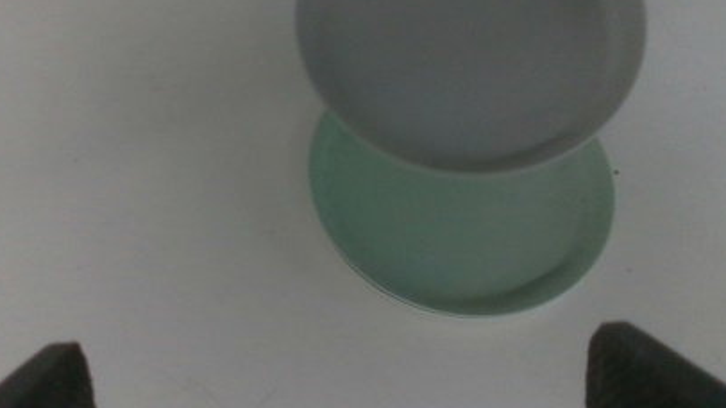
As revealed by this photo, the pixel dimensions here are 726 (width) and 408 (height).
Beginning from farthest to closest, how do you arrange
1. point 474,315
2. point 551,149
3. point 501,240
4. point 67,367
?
1. point 501,240
2. point 474,315
3. point 551,149
4. point 67,367

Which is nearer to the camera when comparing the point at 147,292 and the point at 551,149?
the point at 551,149

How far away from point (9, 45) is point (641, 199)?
0.44 m

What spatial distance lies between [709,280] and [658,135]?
10.8 cm

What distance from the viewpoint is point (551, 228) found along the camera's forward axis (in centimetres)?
50.7

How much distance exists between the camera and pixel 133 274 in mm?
472

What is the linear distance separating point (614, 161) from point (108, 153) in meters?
0.33

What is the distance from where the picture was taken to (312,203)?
505 millimetres

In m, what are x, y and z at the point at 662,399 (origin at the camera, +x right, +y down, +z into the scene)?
(0.035, 0.023, 0.096)

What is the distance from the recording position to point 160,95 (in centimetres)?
54.4

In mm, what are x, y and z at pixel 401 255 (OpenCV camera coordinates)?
(23, 31, 488)

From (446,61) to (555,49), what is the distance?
0.06m

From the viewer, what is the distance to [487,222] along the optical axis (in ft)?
1.66

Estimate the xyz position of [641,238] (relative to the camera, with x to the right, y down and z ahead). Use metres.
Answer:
(0.171, 0.021, 0.510)

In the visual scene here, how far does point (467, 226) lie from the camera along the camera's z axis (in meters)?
0.50

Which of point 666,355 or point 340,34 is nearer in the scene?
point 666,355

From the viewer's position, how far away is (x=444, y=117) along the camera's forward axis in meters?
0.42

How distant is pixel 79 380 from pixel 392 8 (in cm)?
35.5

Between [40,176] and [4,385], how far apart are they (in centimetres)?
43.7

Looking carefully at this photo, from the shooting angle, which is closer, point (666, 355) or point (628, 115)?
point (666, 355)

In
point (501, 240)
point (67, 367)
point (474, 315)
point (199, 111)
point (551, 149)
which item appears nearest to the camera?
point (67, 367)

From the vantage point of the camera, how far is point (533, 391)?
1.488 ft

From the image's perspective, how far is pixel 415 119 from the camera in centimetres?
41.7
